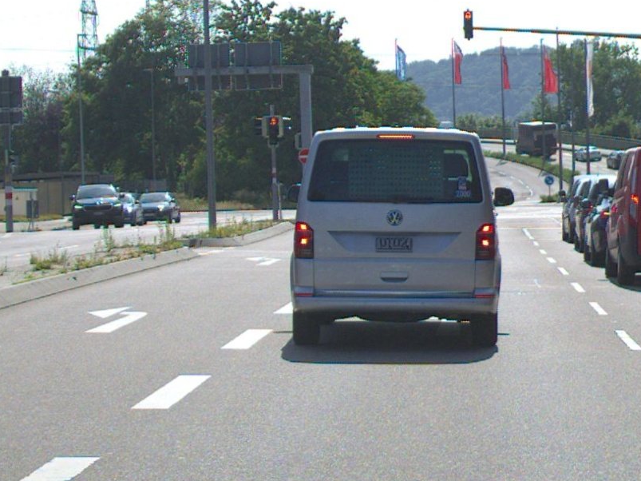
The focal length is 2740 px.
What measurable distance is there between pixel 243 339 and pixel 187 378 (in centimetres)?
490

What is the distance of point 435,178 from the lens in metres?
23.5

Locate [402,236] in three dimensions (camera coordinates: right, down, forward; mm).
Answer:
(702, -35, 23449)

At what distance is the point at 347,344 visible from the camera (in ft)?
78.5

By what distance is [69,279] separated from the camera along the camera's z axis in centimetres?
3420

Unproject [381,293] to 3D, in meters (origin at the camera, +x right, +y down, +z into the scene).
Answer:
(0.53, 0.45, 23.41)

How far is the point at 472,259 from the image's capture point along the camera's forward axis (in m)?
23.4

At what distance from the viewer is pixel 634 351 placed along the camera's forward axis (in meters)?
23.4

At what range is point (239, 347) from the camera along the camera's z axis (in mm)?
23571

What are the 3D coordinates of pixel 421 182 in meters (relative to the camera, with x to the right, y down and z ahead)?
(0.86, -0.49, 23.48)

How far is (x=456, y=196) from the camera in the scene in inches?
923

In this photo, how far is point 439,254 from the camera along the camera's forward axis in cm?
2337

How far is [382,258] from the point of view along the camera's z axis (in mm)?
23443
